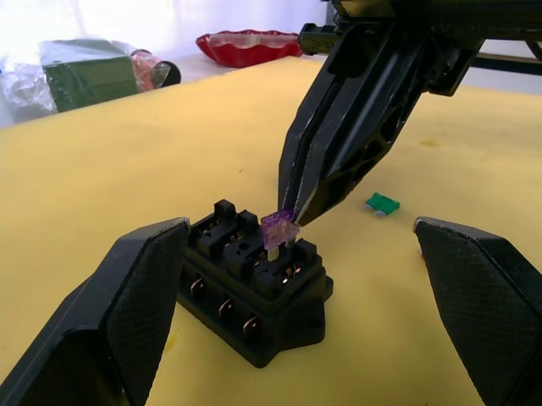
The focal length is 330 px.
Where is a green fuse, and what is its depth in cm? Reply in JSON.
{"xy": [383, 204], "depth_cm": 21.4}
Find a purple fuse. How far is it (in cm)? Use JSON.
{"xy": [280, 230], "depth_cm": 12.3}
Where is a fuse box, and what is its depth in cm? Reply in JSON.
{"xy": [251, 287], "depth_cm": 12.6}
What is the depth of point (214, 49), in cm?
66.9
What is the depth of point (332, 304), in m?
0.150
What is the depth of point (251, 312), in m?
0.128
